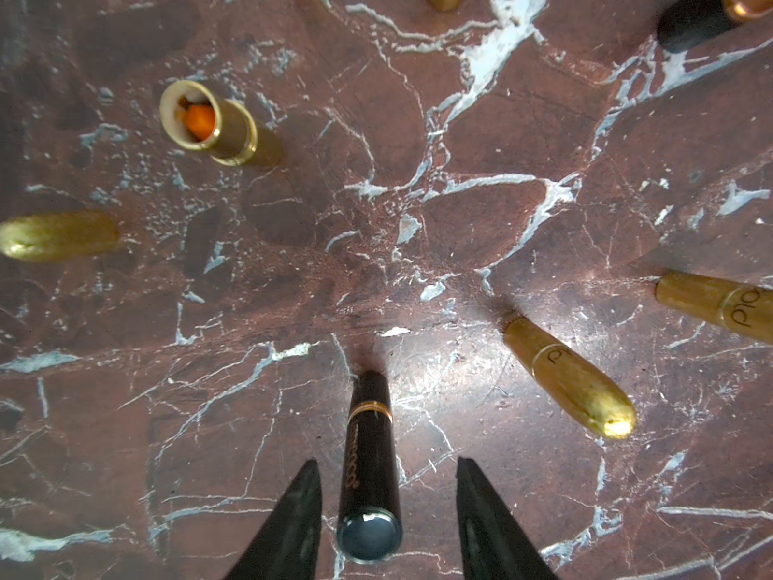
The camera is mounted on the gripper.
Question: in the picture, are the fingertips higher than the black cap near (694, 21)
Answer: no

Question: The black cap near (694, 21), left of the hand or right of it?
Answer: right

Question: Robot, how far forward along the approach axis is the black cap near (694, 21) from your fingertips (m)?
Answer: 0.098

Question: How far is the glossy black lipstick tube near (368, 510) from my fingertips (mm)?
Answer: 12

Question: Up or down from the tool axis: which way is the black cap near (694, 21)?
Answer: up

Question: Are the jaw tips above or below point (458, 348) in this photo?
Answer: below

